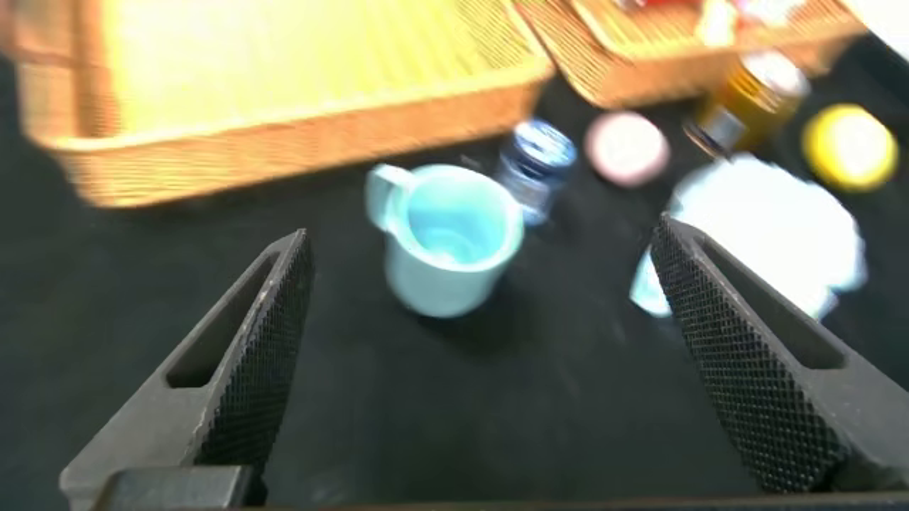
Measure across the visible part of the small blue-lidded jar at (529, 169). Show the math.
Physical span ~ 5.6 cm
Edges: (500, 155), (562, 186)
Apparent span = sqrt((562 - 500)**2 + (186 - 155)**2) = 69 px
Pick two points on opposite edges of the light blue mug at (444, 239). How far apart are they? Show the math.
Physical span ~ 10.6 cm
Edges: (444, 165), (444, 317)
Apparent span = 317 - 165 = 152 px
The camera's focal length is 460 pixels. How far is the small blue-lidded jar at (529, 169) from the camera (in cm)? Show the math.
Distance from the camera = focal length * physical span / apparent span = 460 * 5.6 / 69 = 37.3 cm
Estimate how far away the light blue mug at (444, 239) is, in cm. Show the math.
Distance from the camera = focal length * physical span / apparent span = 460 * 10.6 / 152 = 32.1 cm
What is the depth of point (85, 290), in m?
0.32
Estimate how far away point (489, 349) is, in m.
0.34
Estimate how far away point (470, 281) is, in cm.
28.3
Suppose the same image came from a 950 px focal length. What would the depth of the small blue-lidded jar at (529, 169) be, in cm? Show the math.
Distance from the camera = focal length * physical span / apparent span = 950 * 5.6 / 69 = 77.1 cm
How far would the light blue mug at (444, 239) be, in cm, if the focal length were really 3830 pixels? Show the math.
Distance from the camera = focal length * physical span / apparent span = 3830 * 10.6 / 152 = 267.1 cm
